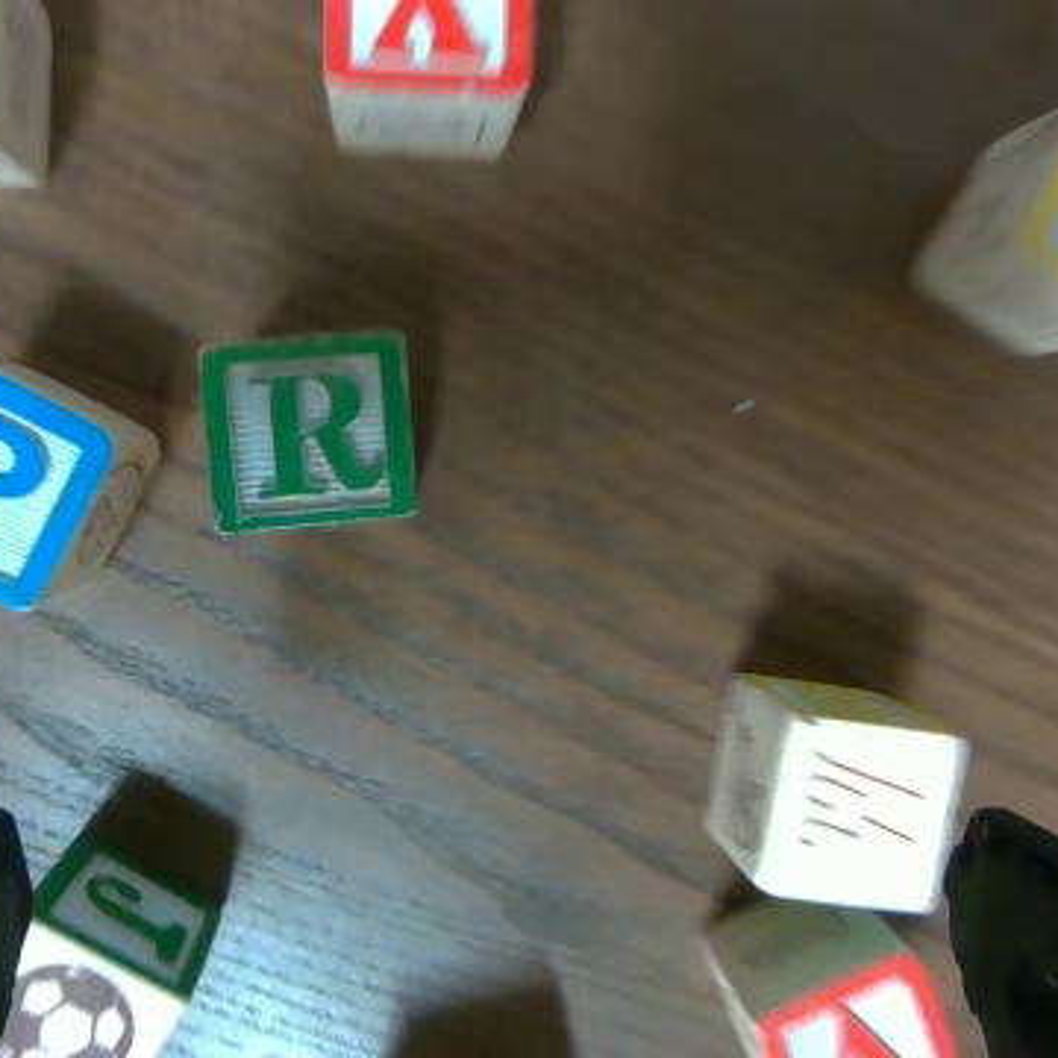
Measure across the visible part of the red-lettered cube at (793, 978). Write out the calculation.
Actual size ≈ 3.6 cm
Opposite edges: (715, 978), (930, 978)
Size in the image = 930 − 715 = 215 px
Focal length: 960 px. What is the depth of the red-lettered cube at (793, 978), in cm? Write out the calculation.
Distance = focal length × actual size / size in the image = 960 × 3.6 / 215 = 16.1 cm
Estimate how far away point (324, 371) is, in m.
0.139
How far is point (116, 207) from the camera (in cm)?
16.5
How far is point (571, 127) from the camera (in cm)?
17.0
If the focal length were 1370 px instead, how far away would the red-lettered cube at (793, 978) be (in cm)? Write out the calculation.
Distance = focal length × actual size / size in the image = 1370 × 3.6 / 215 = 22.9 cm
